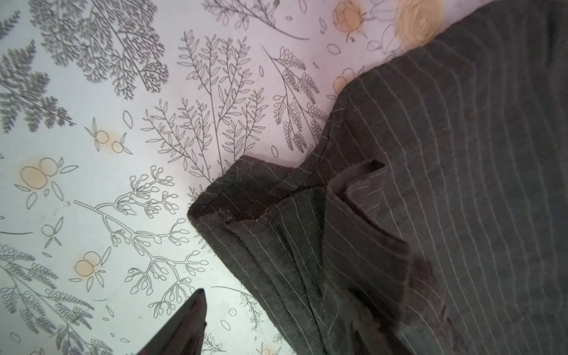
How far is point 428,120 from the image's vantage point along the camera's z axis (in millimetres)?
132

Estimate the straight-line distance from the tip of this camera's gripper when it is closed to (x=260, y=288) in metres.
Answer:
0.038

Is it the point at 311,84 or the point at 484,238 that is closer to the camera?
the point at 311,84

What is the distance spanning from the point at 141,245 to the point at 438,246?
0.217 m

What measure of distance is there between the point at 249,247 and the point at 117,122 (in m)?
0.103

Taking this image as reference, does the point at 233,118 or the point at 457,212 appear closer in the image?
the point at 233,118

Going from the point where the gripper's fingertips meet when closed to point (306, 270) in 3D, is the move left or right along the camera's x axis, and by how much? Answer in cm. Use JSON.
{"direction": "right", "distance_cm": 2.2}

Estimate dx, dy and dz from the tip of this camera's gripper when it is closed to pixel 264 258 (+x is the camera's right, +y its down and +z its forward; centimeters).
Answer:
(-0.6, -0.9, 3.0)

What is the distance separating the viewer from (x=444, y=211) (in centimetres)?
14.8

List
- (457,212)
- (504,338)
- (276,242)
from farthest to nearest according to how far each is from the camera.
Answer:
1. (504,338)
2. (457,212)
3. (276,242)

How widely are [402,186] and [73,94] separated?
0.208 metres

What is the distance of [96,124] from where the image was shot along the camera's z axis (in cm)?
11.4

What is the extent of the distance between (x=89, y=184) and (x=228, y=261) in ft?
0.306

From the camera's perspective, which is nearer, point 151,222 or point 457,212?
point 151,222

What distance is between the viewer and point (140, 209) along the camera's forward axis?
12.6 centimetres

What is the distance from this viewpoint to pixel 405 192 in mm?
140

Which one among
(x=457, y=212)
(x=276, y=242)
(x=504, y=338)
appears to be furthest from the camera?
(x=504, y=338)

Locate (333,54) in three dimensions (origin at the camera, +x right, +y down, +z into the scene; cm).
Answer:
(3.8, -8.0, 13.0)

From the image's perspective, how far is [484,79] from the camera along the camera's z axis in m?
0.131

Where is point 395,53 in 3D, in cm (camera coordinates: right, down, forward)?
(8.2, -8.6, 13.7)

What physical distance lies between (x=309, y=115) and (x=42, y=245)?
18.3 cm

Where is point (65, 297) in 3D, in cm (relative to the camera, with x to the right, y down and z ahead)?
(-13.7, 6.7, 12.8)

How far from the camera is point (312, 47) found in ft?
0.416

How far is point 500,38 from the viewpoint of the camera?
0.126 metres

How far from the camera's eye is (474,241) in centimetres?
16.3

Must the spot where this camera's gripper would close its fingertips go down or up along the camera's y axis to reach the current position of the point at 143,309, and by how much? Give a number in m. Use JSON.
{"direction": "down", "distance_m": 0.030}

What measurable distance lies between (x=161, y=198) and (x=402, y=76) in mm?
173
